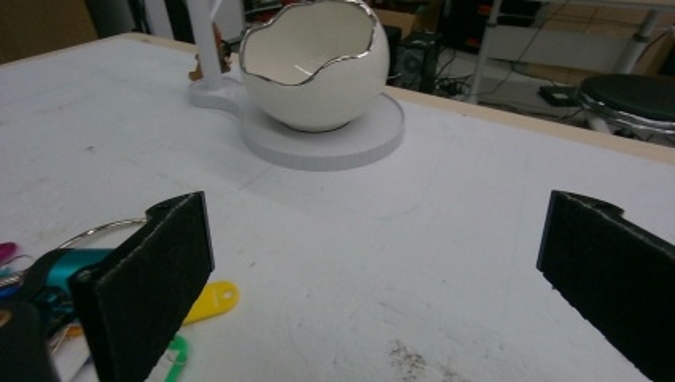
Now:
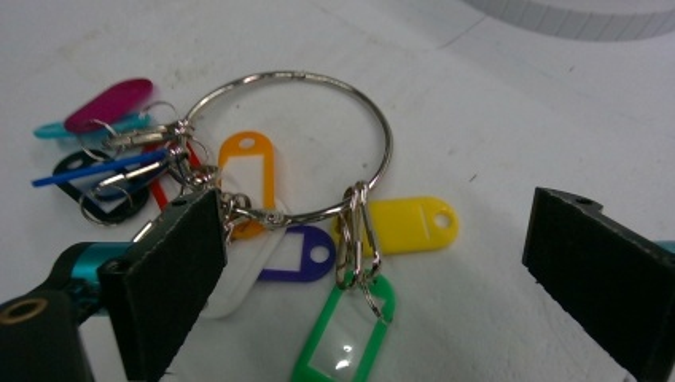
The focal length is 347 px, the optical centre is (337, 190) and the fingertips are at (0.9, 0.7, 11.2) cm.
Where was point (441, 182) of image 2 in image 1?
[232, 271]
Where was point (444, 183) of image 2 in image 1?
[234, 271]
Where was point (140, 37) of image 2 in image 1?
[10, 213]
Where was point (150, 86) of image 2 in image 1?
[14, 247]
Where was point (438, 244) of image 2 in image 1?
[224, 309]
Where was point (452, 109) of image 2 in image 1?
[244, 224]
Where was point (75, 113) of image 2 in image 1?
out of view
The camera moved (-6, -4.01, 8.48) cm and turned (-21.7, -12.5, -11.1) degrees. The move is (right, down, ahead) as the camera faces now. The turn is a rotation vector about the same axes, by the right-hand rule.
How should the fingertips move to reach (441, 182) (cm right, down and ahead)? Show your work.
Same point in image 1: (232, 271)
Lens distortion: small
Corrected for the turn = (232, 271) rotated by (21.7, 12.5, 11.1) degrees = (311, 124)
Parallax in x = 311 − 441 = -130 px
Pixels from centre = 311 − 337 = -26 px
Depth = (focal length × move right − pixels from centre × move ahead) ÷ parallax = (347 × (-6) − (-26) × 8.48) ÷ (-130) = (-2082 − (-220.48)) ÷ (-130) = -1861.52 ÷ (-130) = 14.3 cm
Right of the camera = (x − centre x) × depth ÷ focal length = (441 − 337) × 14.3 ÷ 347 = 4.3 cm
Down from the camera = (y − centre y) × depth ÷ focal length = (182 − 190) × 14.3 ÷ 347 = -0.3 cm
From the fingertips = (right, down, depth) − fingertips = (4.3, -0.3, 14.3) − (0.9, 0.7, 11.2) = (3.4, -1.0, 3.1) cm
If I closed now, would that point be between the fingertips? no
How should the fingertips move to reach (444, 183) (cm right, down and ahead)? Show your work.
Same point in image 1: (234, 271)
Lens distortion: small
Corrected for the turn = (234, 271) rotated by (21.7, 12.5, 11.1) degrees = (313, 124)
Parallax in x = 313 − 444 = -131 px
Pixels from centre = 313 − 337 = -24 px
Depth = (focal length × move right − pixels from centre × move ahead) ÷ parallax = (347 × (-6) − (-24) × 8.48) ÷ (-131) = (-2082 − (-203.52)) ÷ (-131) = -1878.48 ÷ (-131) = 14.3 cm
Right of the camera = (x − centre x) × depth ÷ focal length = (444 − 337) × 14.3 ÷ 347 = 4.4 cm
Down from the camera = (y − centre y) × depth ÷ focal length = (183 − 190) × 14.3 ÷ 347 = -0.3 cm
From the fingertips = (right, down, depth) − fingertips = (4.4, -0.3, 14.3) − (0.9, 0.7, 11.2) = (3.5, -1.0, 3.1) cm
If I closed now, would that point be between the fingertips? no
